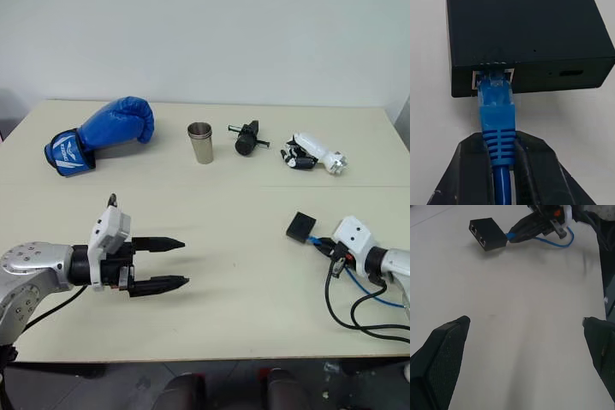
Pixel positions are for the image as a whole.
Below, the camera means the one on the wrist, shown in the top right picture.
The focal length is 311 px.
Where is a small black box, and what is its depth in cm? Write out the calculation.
Location: (526, 20)
Edges: (449, 37), (606, 28)
Size in pixels = sqrt((606 - 449)^2 + (37 - 28)^2) = 157 px
Actual size: about 5.5 cm
Depth = focal length * actual size / size in pixels = 311 * 5.5 / 157 = 10.9 cm
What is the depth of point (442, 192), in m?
0.069
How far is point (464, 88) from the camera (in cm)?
10.9
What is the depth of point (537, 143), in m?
0.084
